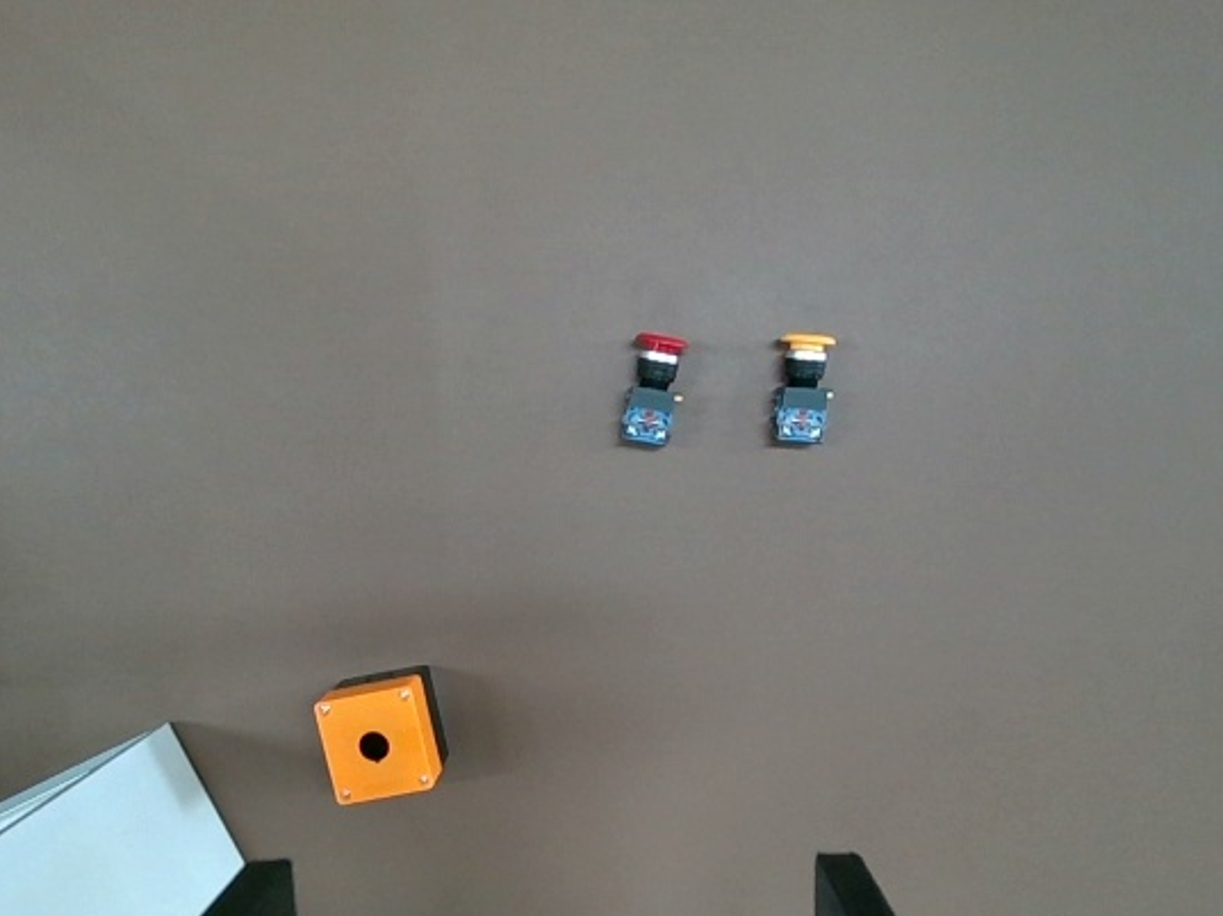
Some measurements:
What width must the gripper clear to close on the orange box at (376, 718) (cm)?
8.5 centimetres
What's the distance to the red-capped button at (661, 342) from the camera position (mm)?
627 millimetres
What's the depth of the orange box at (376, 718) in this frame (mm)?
625 millimetres
